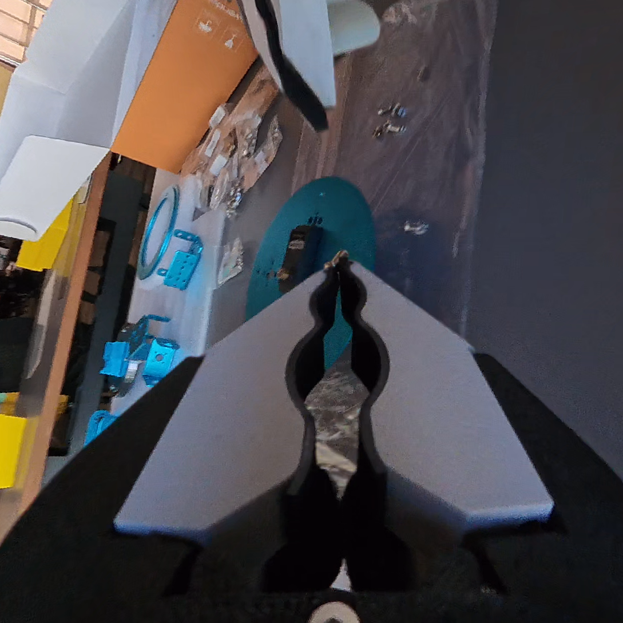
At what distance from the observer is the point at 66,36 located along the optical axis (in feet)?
2.633

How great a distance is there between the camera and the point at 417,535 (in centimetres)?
6.9

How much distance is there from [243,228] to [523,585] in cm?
39.0

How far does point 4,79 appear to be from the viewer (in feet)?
4.105

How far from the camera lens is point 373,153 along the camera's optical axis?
28.2 centimetres

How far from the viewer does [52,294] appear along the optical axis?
147.1 centimetres

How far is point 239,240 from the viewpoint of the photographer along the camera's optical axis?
41.3 cm

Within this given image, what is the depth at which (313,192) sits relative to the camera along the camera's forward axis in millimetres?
269

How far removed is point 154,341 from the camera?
0.474m

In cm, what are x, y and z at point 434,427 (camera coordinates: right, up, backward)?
(2.1, -2.0, -7.8)

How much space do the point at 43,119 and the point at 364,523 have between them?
3.128 feet

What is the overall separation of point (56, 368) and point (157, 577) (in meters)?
1.285

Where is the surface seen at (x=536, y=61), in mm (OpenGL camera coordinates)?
(101, 111, -199)

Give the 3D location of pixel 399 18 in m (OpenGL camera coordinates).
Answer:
(0.057, 0.186, -0.290)

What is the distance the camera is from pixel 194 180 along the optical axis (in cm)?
53.8
